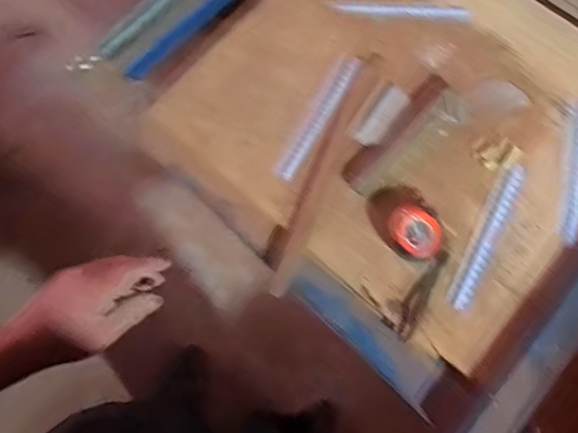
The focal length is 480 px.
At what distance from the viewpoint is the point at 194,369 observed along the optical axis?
144.1cm

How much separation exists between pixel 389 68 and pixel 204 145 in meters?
0.27

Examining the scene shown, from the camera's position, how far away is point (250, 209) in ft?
2.04

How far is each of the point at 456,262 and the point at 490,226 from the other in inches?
2.38

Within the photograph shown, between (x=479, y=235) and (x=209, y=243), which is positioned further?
(x=209, y=243)

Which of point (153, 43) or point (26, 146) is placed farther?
point (26, 146)

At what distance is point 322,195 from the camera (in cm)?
59.9

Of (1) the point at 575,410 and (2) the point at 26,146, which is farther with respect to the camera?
(2) the point at 26,146

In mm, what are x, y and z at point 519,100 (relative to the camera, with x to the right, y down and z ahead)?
(302, -152, 595)

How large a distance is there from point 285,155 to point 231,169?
0.07m

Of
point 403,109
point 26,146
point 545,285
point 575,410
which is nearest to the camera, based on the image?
point 545,285

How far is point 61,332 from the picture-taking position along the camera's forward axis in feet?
1.49

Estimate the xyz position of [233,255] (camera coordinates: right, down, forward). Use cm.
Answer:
(-16.0, 11.2, 146.4)

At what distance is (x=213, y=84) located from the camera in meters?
0.65

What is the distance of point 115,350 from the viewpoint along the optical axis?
142.7cm

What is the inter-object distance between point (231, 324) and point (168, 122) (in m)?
0.91

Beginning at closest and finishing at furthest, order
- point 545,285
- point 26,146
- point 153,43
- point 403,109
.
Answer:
point 545,285 → point 403,109 → point 153,43 → point 26,146

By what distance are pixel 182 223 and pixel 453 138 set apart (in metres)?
1.03

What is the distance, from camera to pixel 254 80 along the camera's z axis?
64.0 cm

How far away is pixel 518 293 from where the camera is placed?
1.785ft

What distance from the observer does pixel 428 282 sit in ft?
1.83

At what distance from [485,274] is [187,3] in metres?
0.57

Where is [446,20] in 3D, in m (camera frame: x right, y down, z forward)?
(0.218, -0.272, 0.628)
